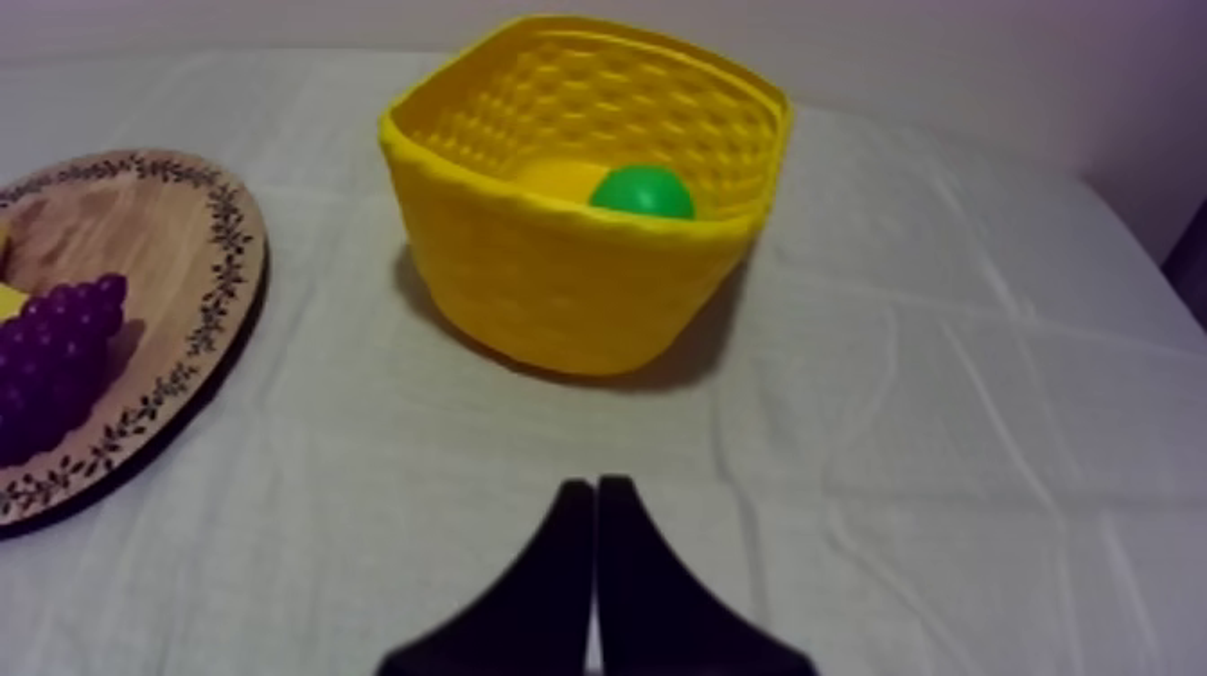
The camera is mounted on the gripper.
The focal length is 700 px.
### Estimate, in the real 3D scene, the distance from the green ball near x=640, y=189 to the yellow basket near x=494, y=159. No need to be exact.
around 4 in

